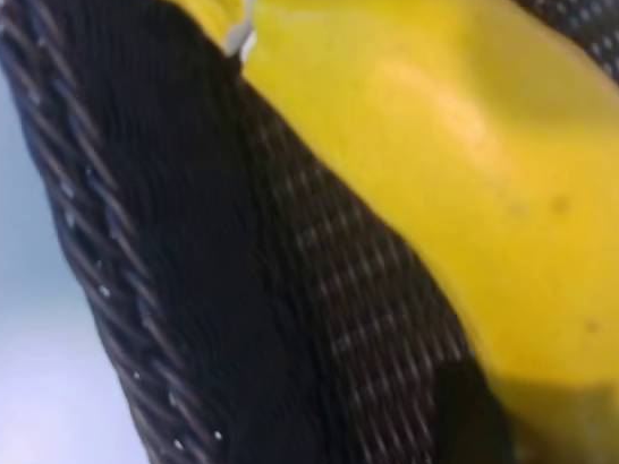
The range from the camera to the point at [66, 348] is 215 millimeters.
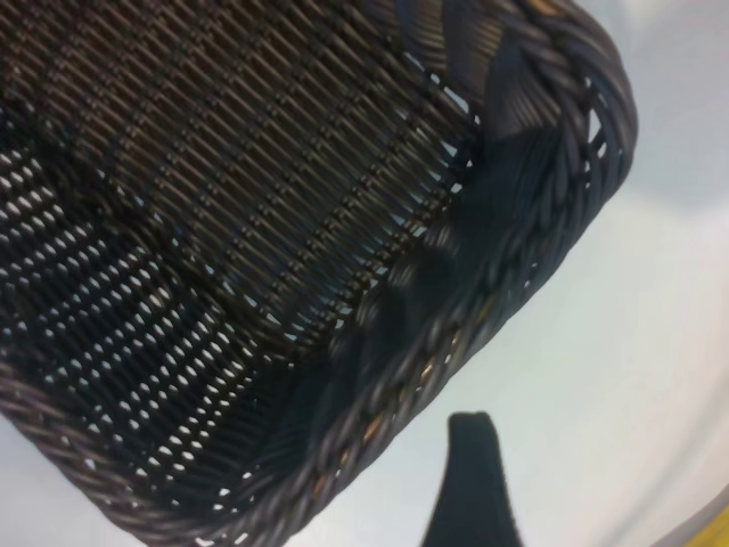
The range from the camera to the point at [327, 328] is 272 millimeters.
